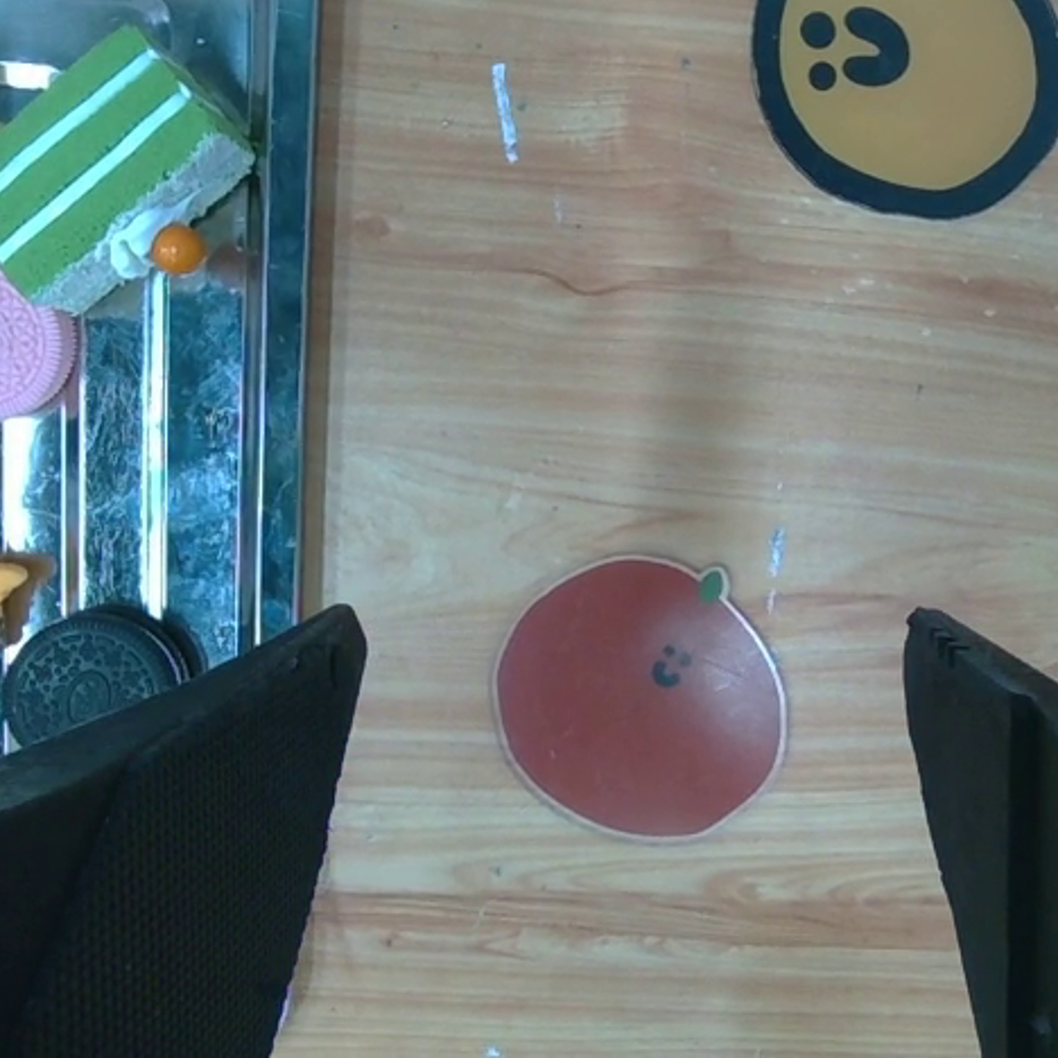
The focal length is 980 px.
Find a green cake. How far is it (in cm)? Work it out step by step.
Pixel: (120, 154)
Endpoints: (1, 263), (195, 87)
Apparent span = √((195 - 1)² + (263 - 87)²) = 262 px
Physical span ≈ 6.4 cm
Depth = focal length · physical span / apparent span = 980 · 6.4 / 262 = 23.9 cm
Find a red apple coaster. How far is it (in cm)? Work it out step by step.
Pixel: (638, 683)
Endpoints: (568, 577), (709, 830)
Apparent span = √((709 - 568)² + (830 - 577)²) = 290 px
Physical span ≈ 8.7 cm
Depth = focal length · physical span / apparent span = 980 · 8.7 / 290 = 29.4 cm
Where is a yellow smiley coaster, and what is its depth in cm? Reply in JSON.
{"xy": [912, 64], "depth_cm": 26.7}
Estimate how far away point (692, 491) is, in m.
0.278
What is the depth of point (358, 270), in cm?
26.6
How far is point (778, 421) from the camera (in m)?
0.277
